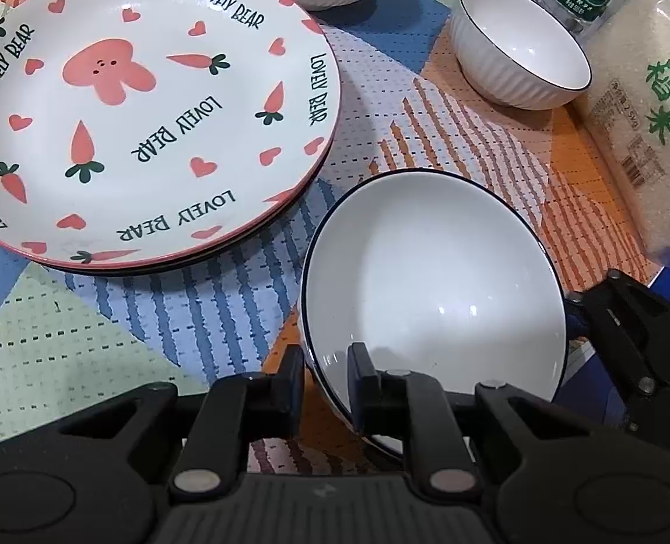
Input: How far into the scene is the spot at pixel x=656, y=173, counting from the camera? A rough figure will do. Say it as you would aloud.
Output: two hundred fifty-four millimetres
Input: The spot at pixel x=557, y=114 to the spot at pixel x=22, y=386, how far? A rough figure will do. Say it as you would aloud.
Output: four hundred fifteen millimetres
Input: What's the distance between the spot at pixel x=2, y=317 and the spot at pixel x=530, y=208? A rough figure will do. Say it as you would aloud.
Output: three hundred fourteen millimetres
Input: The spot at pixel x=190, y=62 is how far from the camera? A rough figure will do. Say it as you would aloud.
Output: two hundred six millimetres
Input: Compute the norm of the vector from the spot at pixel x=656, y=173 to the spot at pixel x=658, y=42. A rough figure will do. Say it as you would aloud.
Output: ninety-nine millimetres
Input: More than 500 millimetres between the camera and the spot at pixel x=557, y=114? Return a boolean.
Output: false
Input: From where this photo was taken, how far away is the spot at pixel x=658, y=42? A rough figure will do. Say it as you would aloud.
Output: two hundred fifteen millimetres
